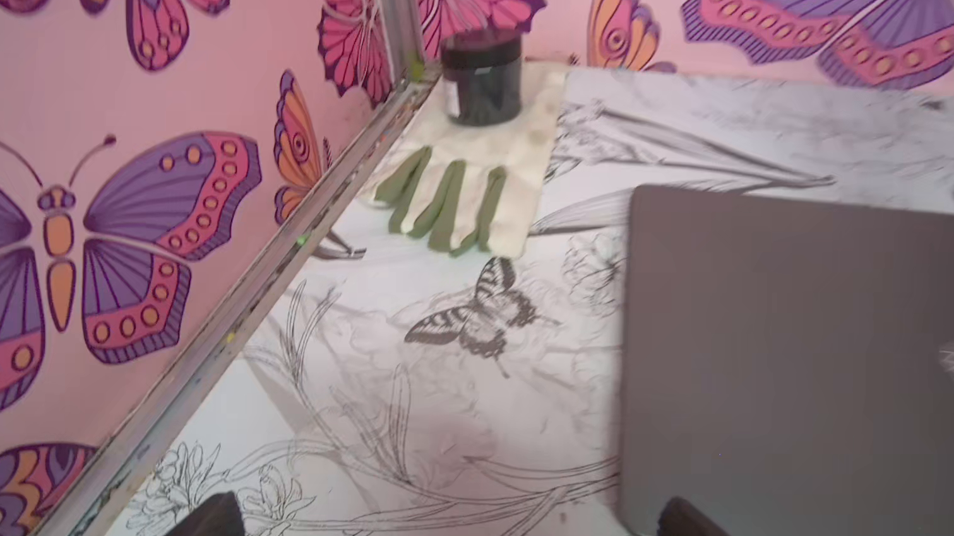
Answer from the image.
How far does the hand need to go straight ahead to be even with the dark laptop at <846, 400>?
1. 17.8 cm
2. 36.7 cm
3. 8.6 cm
3.

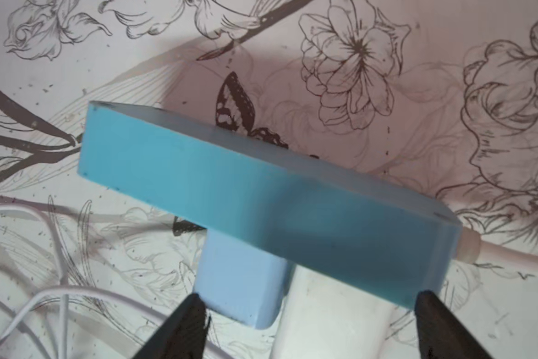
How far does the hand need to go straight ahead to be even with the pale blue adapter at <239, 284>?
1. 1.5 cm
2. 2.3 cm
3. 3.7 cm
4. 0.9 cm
3.

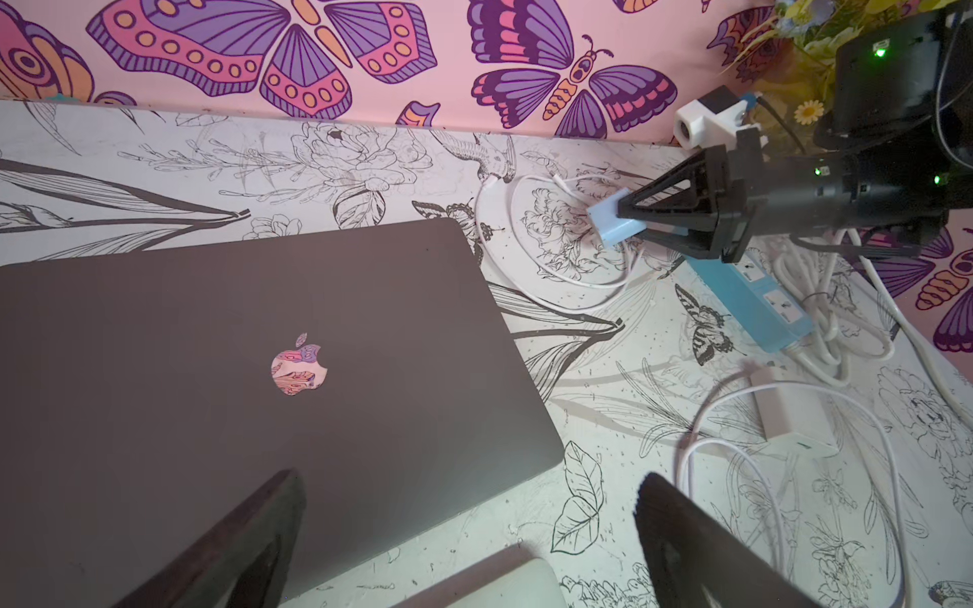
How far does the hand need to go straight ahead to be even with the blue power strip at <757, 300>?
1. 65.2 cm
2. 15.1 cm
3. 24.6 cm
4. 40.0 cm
3.

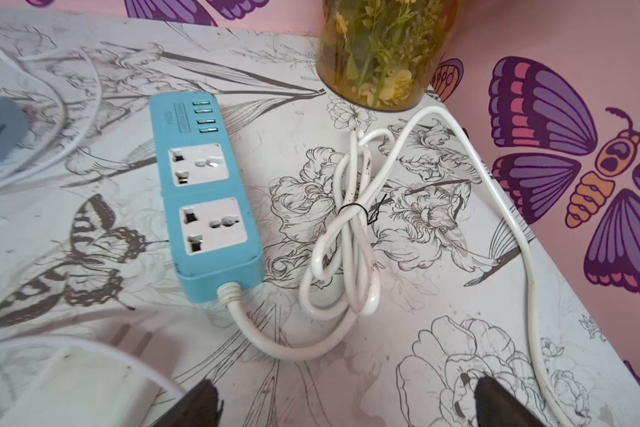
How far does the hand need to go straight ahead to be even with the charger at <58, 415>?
1.3 cm

